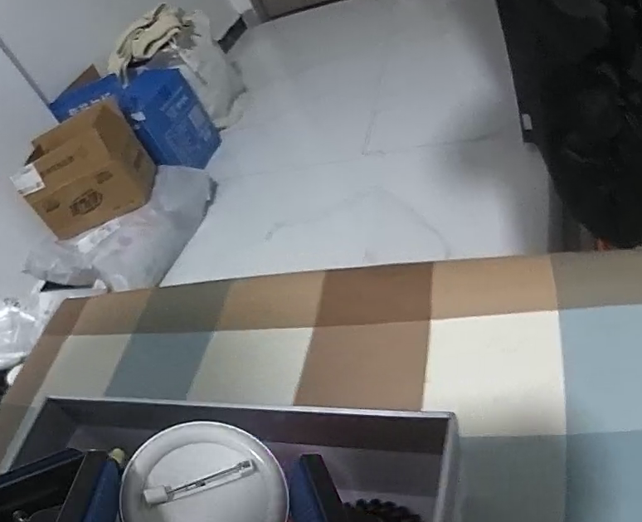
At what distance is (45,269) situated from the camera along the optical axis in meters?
1.07

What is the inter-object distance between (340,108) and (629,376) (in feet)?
4.20

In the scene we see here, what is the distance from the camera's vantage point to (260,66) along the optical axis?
184.0 centimetres

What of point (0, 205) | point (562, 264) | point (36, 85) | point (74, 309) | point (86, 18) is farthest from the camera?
point (86, 18)

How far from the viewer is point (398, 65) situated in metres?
1.47

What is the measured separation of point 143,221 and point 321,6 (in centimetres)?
165.3

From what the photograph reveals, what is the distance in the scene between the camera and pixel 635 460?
6.25 inches

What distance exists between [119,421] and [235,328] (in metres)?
0.10

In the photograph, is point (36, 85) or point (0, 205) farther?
point (36, 85)

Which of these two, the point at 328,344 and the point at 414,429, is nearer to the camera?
the point at 414,429

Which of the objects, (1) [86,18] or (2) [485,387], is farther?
(1) [86,18]

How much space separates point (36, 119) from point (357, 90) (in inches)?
34.63

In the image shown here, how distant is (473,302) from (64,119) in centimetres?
127.2

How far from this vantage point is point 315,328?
266 millimetres

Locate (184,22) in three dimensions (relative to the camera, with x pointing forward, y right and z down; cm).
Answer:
(132.8, -35.3, -69.8)

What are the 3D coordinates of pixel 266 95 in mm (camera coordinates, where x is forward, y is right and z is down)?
(1617, -158, -543)

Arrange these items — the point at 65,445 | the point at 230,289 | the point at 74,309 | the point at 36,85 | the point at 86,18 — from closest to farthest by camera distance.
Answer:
the point at 65,445 < the point at 230,289 < the point at 74,309 < the point at 36,85 < the point at 86,18

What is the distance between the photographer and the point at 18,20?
1.11m

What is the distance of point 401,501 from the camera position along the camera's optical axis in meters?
0.18

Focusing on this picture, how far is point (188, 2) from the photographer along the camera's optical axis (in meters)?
1.91

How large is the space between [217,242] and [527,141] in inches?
27.60

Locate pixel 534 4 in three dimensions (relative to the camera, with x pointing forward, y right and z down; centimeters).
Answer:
(31.8, 16.4, -18.8)

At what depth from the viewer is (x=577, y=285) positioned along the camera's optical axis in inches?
8.89
